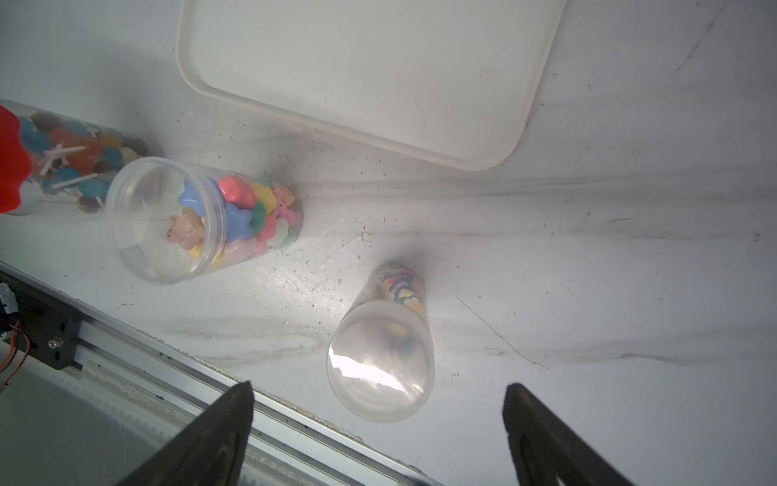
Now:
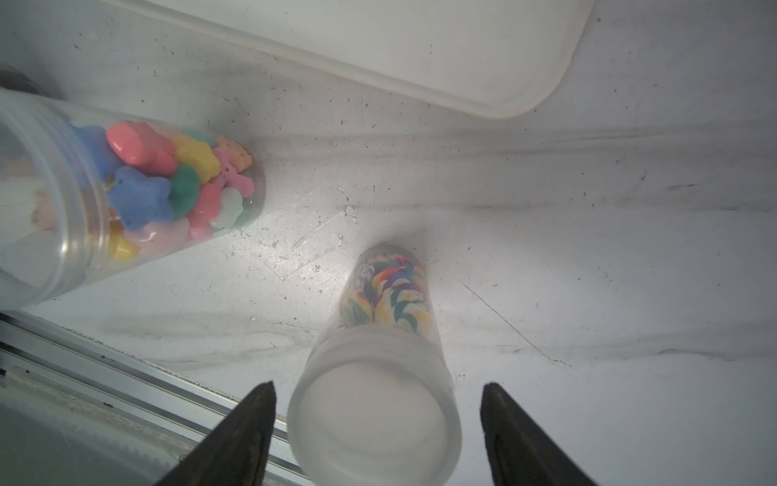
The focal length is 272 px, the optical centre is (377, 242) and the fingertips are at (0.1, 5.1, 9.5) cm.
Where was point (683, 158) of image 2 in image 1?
[617, 199]
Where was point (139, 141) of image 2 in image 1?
[237, 187]
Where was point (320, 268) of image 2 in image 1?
[341, 281]
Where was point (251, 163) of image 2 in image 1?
[294, 201]
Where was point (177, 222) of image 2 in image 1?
[250, 240]
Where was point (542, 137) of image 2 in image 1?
[509, 183]
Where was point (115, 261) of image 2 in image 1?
[219, 261]
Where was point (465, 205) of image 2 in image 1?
[454, 233]
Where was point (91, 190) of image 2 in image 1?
[220, 216]
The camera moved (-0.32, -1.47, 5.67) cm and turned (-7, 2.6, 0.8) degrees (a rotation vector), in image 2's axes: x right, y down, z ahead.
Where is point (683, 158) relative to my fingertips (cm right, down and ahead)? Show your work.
Match in image 1: (617, 199)
Lens distortion: small
Corrected for the turn = (617, 199) rotated by (7, -2.6, -0.8) degrees = (601, 163)
Parallax in x = 601 - 683 = -82 px
Pixels from centre = 601 - 377 = 224 px
Depth = (focal length × move right - pixels from centre × move ahead) / parallax = (272 × (-0.32) - 224 × 5.67) / (-82) = (-87.04 - 1270.08) / (-82) = -1357.12 / (-82) = 16.6 cm
Right of the camera ≈ 18.7 cm
Down from the camera ≈ -4.8 cm
From the fingertips = (right, down, depth) - fingertips = (18.7, -4.8, 16.6) - (0.1, 5.1, 9.5) = (18.6, -9.9, 7.1) cm
Between the fingers? no
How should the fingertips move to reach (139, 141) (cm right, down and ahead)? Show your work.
Match in image 1: (237, 187)
Lens distortion: small
Corrected for the turn = (237, 187) rotated by (7, -2.6, -0.8) degrees = (215, 152)
Parallax in x = 215 - 139 = 76 px
Pixels from centre = 215 - 377 = -162 px
Depth = (focal length × move right - pixels from centre × move ahead) / parallax = (272 × (-0.32) - (-162) × 5.67) / 76 = (-87.04 - (-918.54)) / 76 = 831.5 / 76 = 10.9 cm
Right of the camera ≈ -9.6 cm
Down from the camera ≈ -3.8 cm
From the fingertips = (right, down, depth) - fingertips = (-9.6, -3.8, 10.9) - (0.1, 5.1, 9.5) = (-9.7, -8.9, 1.4) cm
Between the fingers? no
